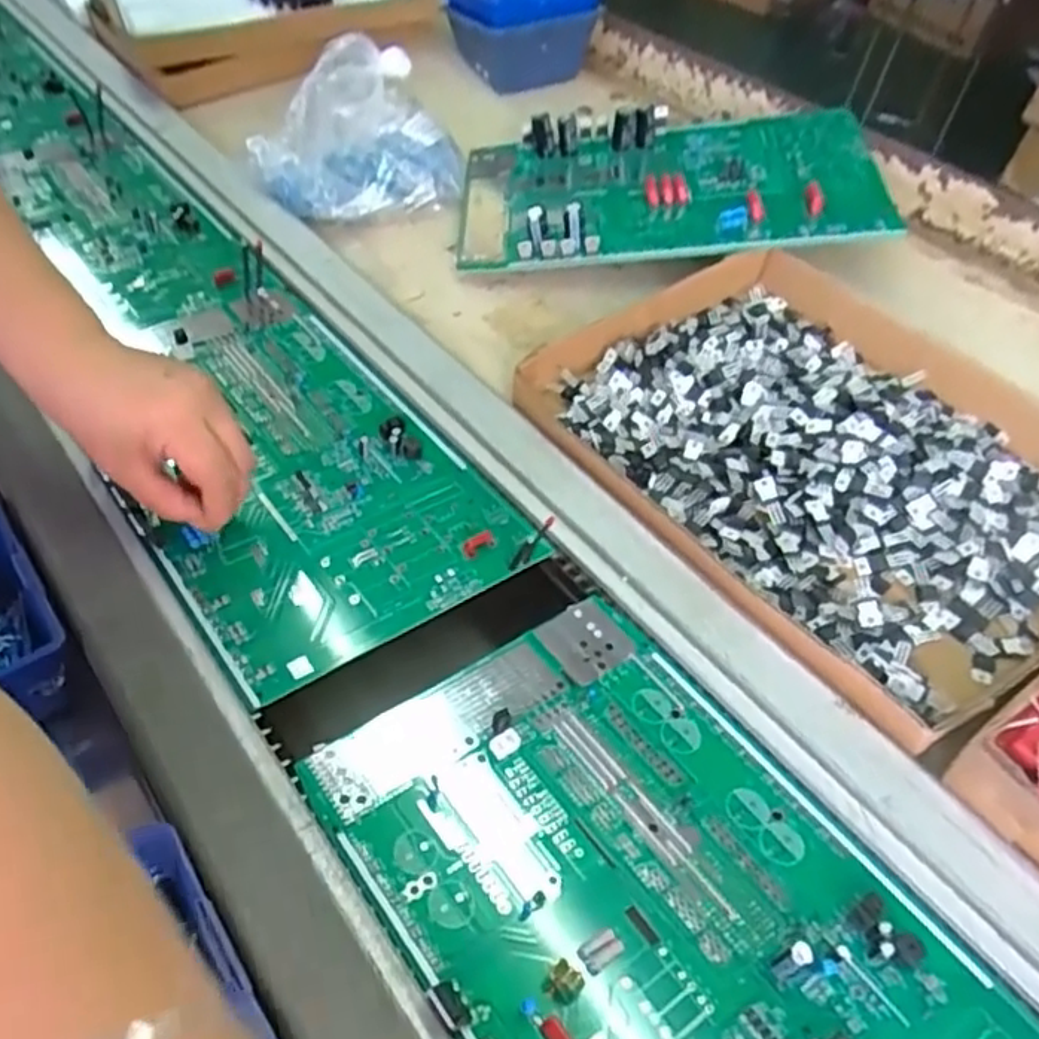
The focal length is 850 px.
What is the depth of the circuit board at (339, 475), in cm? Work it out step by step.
Opposite edges: (203, 311), (405, 634)
Actual size ≈ 22.9 cm
Apparent size = √((405 − 203)² + (634 − 311)²) = 381 px
Distance from the camera = focal length × actual size / apparent size = 850 × 22.9 / 381 = 51.1 cm
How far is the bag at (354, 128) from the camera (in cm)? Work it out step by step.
Opposite edges: (247, 149), (458, 149)
Actual size ≈ 17.0 cm
Apparent size = 458 − 247 = 211 px
Distance from the camera = focal length × actual size / apparent size = 850 × 17.0 / 211 = 68.5 cm
